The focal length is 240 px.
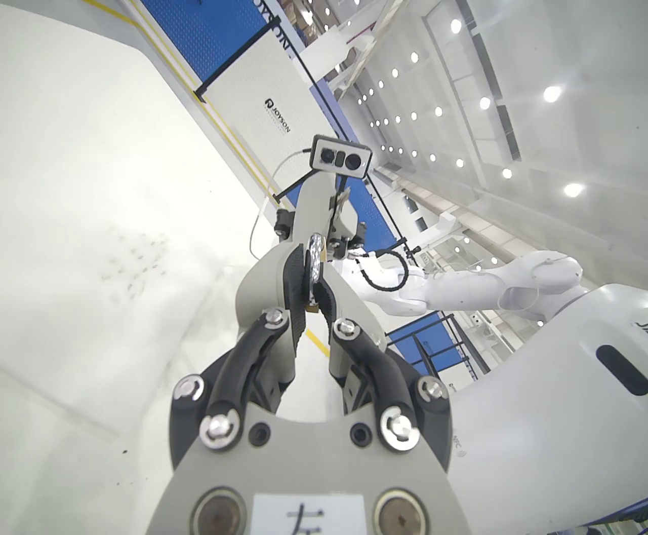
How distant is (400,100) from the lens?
6147 mm

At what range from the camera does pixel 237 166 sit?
8.631 feet

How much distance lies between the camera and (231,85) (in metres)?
2.485

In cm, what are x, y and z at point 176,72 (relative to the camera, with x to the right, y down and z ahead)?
(-144.8, -204.0, 239.8)

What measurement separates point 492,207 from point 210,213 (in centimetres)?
683.4

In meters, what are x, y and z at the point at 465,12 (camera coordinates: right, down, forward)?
(2.471, -4.180, 3.536)

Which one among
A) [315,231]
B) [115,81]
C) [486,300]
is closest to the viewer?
[315,231]

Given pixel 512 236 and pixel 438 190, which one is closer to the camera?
pixel 512 236

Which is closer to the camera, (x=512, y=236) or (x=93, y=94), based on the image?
(x=93, y=94)

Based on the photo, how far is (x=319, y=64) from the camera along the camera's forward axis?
15.611 ft

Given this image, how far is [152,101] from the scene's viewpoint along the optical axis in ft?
1.430

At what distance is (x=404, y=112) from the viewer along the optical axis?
247.54 inches

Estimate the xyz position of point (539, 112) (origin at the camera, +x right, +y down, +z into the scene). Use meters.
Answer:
(3.558, -2.442, 3.500)

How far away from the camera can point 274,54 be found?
2335 mm

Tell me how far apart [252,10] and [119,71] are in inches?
108.81

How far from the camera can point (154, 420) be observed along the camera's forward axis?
0.662 feet

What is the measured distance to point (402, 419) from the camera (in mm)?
61

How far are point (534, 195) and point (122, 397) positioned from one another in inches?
249.39

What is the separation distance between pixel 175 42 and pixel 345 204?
336.5 centimetres

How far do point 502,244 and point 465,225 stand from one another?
3.388 feet

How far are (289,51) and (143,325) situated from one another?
125.09 inches

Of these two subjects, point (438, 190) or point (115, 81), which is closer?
point (115, 81)

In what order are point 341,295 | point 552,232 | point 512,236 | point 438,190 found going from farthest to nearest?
point 438,190 → point 512,236 → point 552,232 → point 341,295
